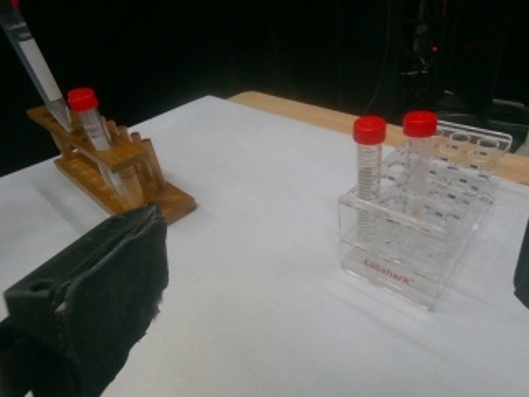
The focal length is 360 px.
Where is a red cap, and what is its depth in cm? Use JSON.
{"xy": [369, 126], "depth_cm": 22.5}
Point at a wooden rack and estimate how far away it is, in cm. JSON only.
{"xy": [129, 157], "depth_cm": 31.1}
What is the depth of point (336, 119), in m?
0.59
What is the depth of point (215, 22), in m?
1.36
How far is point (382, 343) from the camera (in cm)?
24.3
